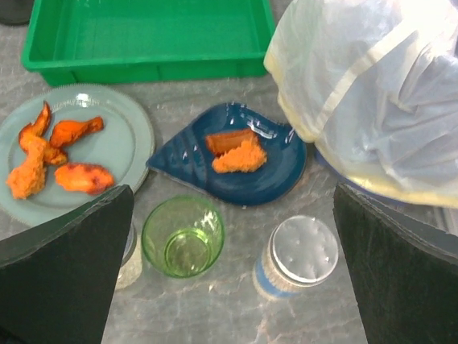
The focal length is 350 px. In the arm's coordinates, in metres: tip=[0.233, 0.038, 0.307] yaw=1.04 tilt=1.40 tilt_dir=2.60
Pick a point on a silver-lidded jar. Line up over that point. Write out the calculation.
Silver-lidded jar: at (297, 261)
Going straight down, the gripper lands at: (220, 292)
Error right in the image ≈ 0.062 m
Error up in the image ≈ 0.004 m
Image right, in the arm's axes = (cos(yaw), sin(yaw)) = (cos(1.04), sin(1.04)) = (0.506, 0.862)
Image up, in the arm's axes = (-sin(yaw), cos(yaw)) = (-0.862, 0.506)
Move = error right · image right + error up · image up = 0.062 · (0.506, 0.862) + 0.004 · (-0.862, 0.506) = (0.028, 0.055) m
Goal = tip + move = (0.233, 0.038) + (0.028, 0.055) = (0.261, 0.093) m
Distance to move = √(0.028² + 0.055²) = 0.062 m
Already lined up (within 0.02 m)? 0.062 ≥ 0.02, so no
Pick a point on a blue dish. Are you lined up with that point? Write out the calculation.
Blue dish: at (183, 159)
Going straight down, the gripper lands at: (220, 292)
Error right in the image ≈ -0.053 m
Error up in the image ≈ 0.166 m
Image right, in the arm's axes = (cos(yaw), sin(yaw)) = (cos(1.04), sin(1.04)) = (0.506, 0.862)
Image up, in the arm's axes = (-sin(yaw), cos(yaw)) = (-0.862, 0.506)
Move = error right · image right + error up · image up = -0.053 · (0.506, 0.862) + 0.166 · (-0.862, 0.506) = (-0.170, 0.038) m
Goal = tip + move = (0.233, 0.038) + (-0.170, 0.038) = (0.063, 0.076) m
Distance to move = √((-0.170)² + 0.038²) = 0.174 m
Lined up (within 0.02 m)? 0.174 ≥ 0.02, so no
